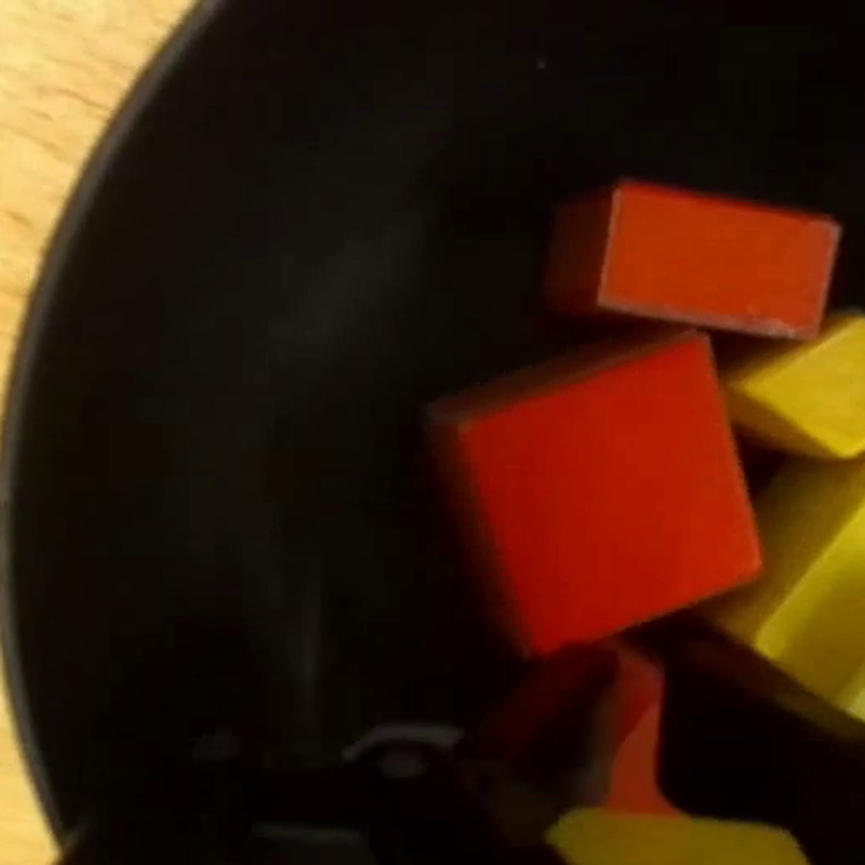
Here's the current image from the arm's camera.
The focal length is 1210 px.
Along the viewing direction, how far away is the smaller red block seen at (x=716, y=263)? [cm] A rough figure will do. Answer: Maybe 16 centimetres.
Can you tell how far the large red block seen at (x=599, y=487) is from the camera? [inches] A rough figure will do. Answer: Depth: 6 inches.
